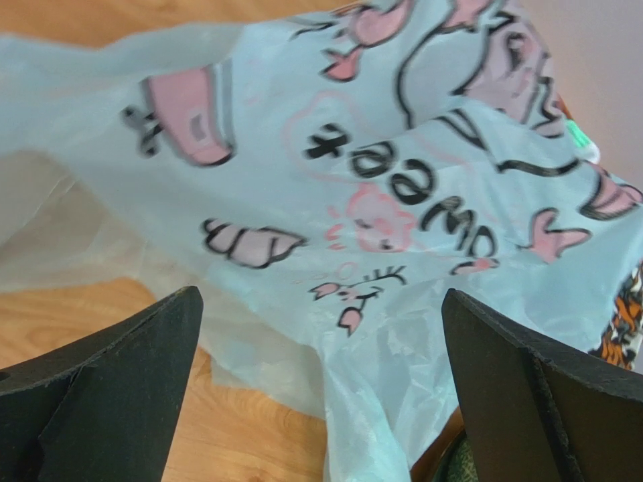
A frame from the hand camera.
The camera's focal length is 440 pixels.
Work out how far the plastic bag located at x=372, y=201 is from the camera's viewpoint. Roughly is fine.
Roughly 210 millimetres
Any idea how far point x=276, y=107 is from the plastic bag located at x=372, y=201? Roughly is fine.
Roughly 62 millimetres
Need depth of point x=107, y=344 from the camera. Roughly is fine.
Roughly 93 millimetres
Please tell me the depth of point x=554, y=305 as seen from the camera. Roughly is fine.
Roughly 333 millimetres
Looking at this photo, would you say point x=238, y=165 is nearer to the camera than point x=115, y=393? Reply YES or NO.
NO
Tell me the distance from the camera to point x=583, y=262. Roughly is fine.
Roughly 304 millimetres
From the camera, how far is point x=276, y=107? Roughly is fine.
Roughly 196 millimetres
